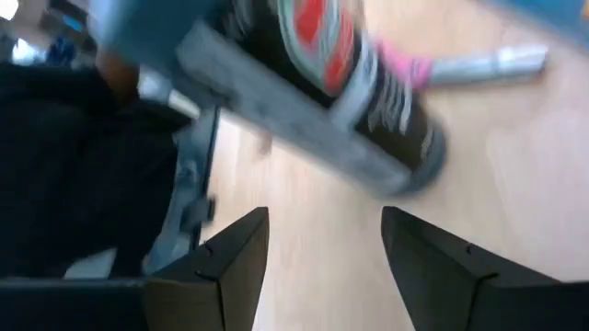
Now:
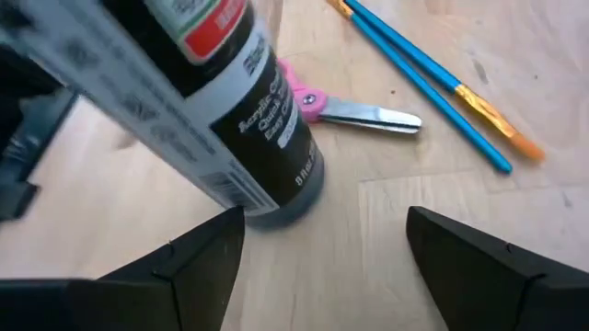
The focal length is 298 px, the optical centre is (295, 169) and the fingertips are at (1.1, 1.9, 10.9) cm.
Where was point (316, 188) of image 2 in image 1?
[439, 154]
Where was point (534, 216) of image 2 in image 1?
out of view
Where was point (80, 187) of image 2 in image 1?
[241, 193]
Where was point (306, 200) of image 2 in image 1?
[432, 166]
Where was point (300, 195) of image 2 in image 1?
[425, 163]
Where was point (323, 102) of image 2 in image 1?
[428, 67]
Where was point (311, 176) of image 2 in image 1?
[433, 145]
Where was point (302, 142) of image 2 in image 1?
[420, 122]
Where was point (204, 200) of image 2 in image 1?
[340, 186]
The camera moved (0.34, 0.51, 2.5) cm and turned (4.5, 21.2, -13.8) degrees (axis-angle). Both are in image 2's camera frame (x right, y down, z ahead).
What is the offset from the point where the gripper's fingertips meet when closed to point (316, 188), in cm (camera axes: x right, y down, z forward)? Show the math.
Match in image 1: (439, 154)
Lens distortion: small
Without the rotation = (439, 154) rotated by (-4.5, -21.2, 13.8) degrees = (317, 197)
Disparity in y = 197 - 188 = 9 px, too small to triangulate
Estimated depth ~ 13.5 cm
Right of the camera = (x - centre x) * depth / focal length = (316 - 295) * 13.5 / 298 = 1.0 cm
Down from the camera = (y - centre y) * depth / focal length = (188 - 169) * 13.5 / 298 = 0.9 cm
Offset = (right, down, depth) - fingertips = (1.0, 0.9, 13.5) - (1.1, 1.9, 10.9) = (-0.1, -1.0, 2.6) cm
Between the fingers? no
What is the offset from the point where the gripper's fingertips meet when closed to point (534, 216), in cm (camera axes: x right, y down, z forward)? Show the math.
Match in image 1: out of view, so can't triangulate
Estimated depth ~ 10.7 cm
Right of the camera = (x - centre x) * depth / focal length = (534 - 295) * 10.7 / 298 = 8.6 cm
Down from the camera = (y - centre y) * depth / focal length = (216 - 169) * 10.7 / 298 = 1.7 cm
Offset = (right, down, depth) - fingertips = (8.6, 1.7, 10.7) - (1.1, 1.9, 10.9) = (7.5, -0.2, -0.2) cm
Between the fingers? no
